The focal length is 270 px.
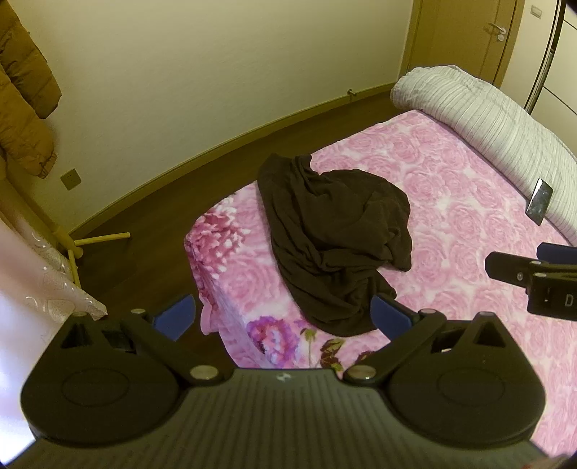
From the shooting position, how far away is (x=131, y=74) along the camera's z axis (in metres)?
0.826

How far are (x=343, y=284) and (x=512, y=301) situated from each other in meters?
0.350

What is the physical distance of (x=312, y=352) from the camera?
0.360 metres

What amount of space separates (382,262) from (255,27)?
1.237m

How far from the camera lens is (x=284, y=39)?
112.4 centimetres

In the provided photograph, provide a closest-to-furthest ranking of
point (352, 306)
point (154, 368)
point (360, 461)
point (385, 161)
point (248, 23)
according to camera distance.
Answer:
1. point (360, 461)
2. point (154, 368)
3. point (352, 306)
4. point (385, 161)
5. point (248, 23)

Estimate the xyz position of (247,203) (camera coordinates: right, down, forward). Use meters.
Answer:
(-0.068, -0.062, 0.455)

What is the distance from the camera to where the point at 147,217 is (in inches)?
51.57

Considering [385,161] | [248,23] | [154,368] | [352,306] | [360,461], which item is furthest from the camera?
[248,23]

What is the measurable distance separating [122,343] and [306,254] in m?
0.326

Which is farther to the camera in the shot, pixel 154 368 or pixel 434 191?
pixel 434 191

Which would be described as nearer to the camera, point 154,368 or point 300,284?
point 154,368

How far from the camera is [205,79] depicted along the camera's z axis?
1.072 metres

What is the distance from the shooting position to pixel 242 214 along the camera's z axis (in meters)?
0.444

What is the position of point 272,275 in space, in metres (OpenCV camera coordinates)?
(-0.023, 0.052, 0.398)

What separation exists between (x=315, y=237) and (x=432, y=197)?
0.271 m

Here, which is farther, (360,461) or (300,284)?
(300,284)

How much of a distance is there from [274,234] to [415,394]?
1.196 feet

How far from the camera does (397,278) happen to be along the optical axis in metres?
0.406

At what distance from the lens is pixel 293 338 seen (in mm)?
367

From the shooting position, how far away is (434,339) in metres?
0.080

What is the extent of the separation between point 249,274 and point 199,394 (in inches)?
13.65

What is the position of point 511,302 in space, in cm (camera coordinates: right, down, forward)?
(42.2, 11.7, 37.0)
